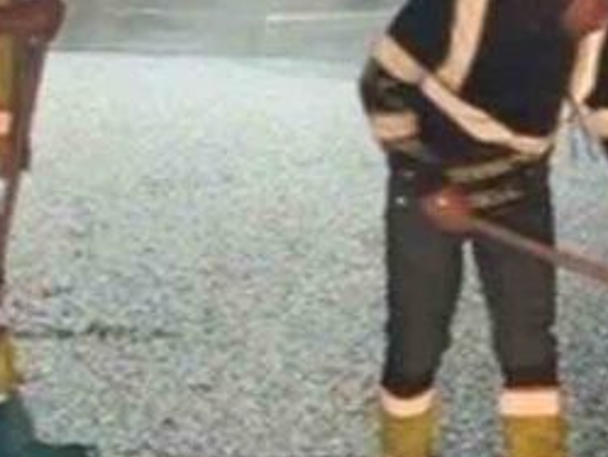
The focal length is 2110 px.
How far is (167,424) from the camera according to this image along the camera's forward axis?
18.9ft

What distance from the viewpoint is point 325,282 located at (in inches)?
301

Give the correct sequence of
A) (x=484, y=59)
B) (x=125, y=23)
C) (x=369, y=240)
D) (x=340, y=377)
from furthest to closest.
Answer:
(x=125, y=23) > (x=369, y=240) > (x=340, y=377) > (x=484, y=59)

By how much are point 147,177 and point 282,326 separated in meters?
2.71

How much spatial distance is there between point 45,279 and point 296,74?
234 inches

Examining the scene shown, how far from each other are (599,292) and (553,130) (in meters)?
2.65

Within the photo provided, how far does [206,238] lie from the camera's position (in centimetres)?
830

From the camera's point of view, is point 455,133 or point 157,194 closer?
point 455,133

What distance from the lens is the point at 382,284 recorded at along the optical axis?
25.0 ft

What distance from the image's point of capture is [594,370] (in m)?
6.62

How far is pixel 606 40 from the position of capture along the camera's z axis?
16.5 ft

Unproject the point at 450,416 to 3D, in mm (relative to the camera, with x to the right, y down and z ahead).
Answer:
(409, 528, 6032)

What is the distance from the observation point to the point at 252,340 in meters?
6.72

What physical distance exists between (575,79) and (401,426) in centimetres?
94

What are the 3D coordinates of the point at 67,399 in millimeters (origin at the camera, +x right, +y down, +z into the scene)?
(-668, 484, 5940)

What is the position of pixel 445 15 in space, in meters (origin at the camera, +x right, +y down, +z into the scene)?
(0.33, -0.50, 4.97)

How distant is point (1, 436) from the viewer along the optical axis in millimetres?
5198

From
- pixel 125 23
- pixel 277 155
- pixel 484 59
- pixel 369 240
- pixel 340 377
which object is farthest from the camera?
pixel 125 23

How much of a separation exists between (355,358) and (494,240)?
1.59 m

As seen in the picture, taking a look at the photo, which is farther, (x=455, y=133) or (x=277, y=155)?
(x=277, y=155)

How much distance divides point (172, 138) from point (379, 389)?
16.4 ft

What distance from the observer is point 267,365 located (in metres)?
6.43

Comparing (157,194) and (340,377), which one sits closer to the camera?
(340,377)
